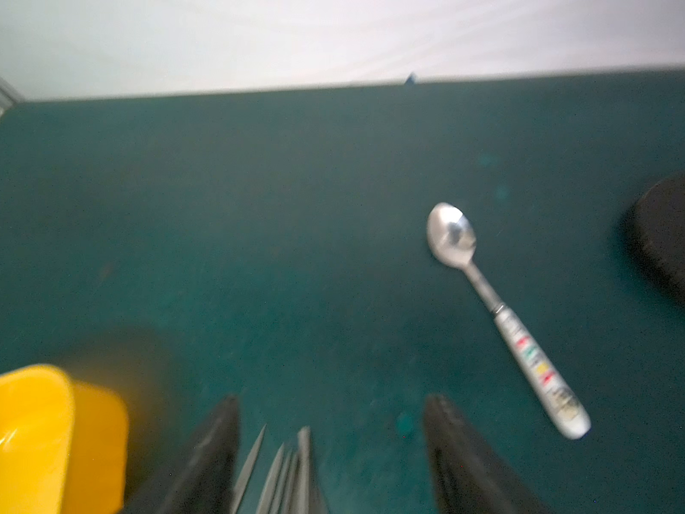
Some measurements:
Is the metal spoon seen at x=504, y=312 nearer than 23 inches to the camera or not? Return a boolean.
true

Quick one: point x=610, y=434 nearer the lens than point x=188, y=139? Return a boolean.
true

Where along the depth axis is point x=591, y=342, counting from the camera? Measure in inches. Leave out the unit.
9.7

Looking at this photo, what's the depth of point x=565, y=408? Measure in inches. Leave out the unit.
8.8

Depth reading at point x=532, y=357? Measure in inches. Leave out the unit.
9.6

